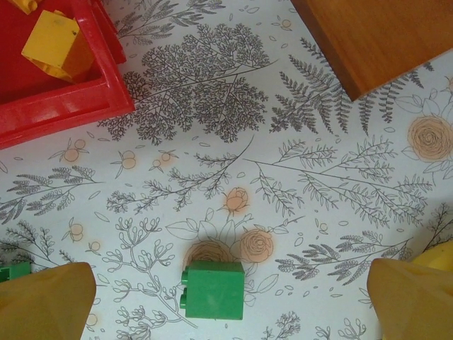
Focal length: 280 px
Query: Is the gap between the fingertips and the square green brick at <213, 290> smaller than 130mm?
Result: yes
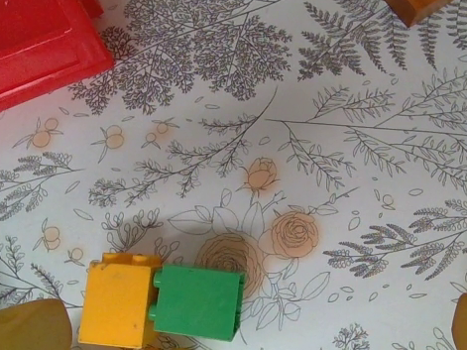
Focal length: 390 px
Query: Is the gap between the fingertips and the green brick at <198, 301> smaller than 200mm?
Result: yes
